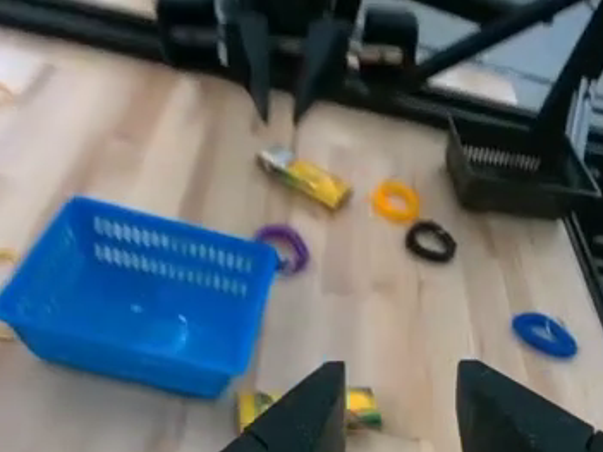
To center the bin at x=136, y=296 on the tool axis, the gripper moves 17.5 cm to the left and 9.6 cm down.
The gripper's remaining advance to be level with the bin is 29.1 cm.
